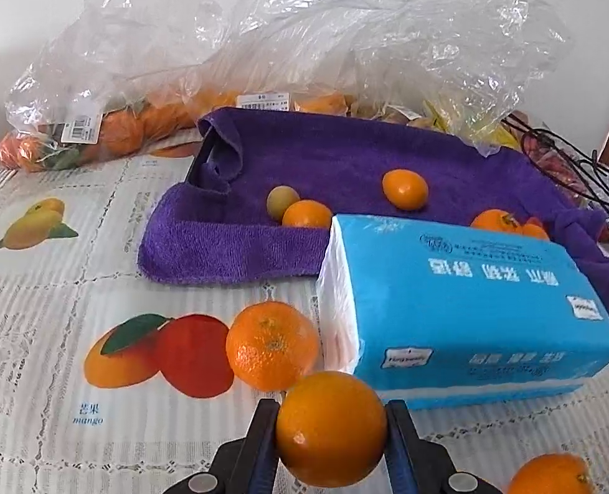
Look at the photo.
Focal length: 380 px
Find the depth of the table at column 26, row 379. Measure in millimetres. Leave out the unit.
156
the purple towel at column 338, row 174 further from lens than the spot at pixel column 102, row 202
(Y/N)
Y
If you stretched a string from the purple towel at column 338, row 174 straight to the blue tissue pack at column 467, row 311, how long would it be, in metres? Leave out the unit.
0.218
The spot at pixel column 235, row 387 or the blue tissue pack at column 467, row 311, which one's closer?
blue tissue pack at column 467, row 311
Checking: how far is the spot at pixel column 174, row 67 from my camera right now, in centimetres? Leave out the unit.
26.5
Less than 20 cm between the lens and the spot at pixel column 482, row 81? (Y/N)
N
